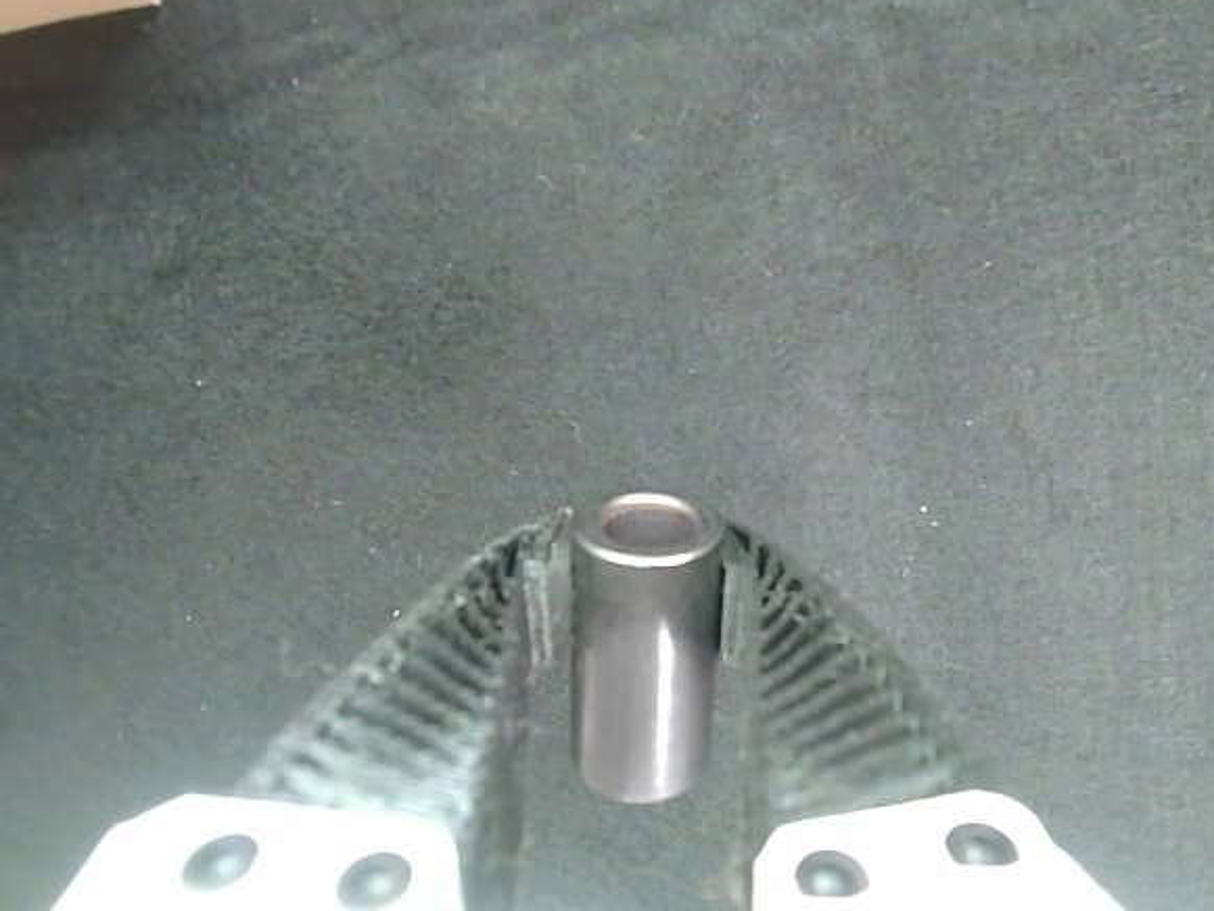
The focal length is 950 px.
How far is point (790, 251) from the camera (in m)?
0.185
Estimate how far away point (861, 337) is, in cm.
18.9
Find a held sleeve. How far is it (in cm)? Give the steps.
Pixel: (642, 682)
Edge pixels: (643, 803), (650, 494)
Size in the image = √((650 − 643)² + (803 − 494)²) = 309 px
Physical size ≈ 4.1 cm
Distance = focal length × physical size ÷ size in the image = 950 × 4.1 ÷ 309 = 12.6 cm
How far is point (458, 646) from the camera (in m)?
0.102
